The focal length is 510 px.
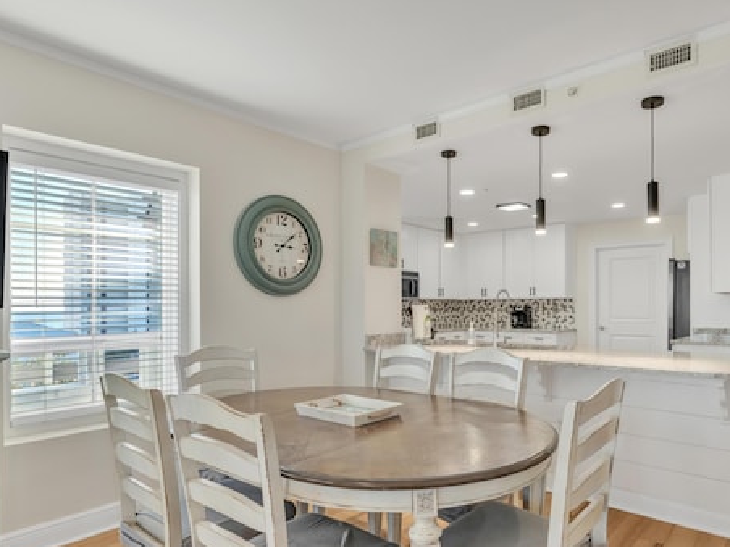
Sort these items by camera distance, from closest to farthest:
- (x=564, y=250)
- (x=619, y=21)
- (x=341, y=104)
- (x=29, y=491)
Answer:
(x=619, y=21) < (x=29, y=491) < (x=341, y=104) < (x=564, y=250)

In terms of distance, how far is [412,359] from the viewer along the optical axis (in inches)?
110

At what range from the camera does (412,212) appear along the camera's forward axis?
602 cm

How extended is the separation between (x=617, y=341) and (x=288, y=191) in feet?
15.6

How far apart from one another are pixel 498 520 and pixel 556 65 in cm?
218

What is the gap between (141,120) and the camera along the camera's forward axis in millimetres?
3051

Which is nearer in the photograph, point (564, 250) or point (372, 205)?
point (372, 205)

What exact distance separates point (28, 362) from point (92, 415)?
43cm

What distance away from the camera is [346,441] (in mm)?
1706

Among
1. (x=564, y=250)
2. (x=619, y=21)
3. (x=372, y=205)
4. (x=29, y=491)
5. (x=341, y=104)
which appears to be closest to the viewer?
(x=619, y=21)

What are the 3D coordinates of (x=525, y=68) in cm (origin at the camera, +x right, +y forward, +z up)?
(85, 263, 107)

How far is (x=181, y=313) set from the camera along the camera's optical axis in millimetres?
3294

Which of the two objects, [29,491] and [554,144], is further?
[554,144]

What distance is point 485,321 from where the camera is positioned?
7.38 metres

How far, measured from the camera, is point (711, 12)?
203 cm

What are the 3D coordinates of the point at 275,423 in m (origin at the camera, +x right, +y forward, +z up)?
(-0.33, 1.98, -0.57)

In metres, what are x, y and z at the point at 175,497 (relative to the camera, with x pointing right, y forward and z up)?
(-0.58, 1.64, -0.69)

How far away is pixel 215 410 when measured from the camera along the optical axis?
132 centimetres

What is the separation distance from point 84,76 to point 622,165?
358cm

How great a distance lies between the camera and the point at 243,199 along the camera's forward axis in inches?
137

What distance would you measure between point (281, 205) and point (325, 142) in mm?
661

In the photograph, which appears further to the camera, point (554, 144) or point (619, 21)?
point (554, 144)

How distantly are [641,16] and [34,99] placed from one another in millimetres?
2836
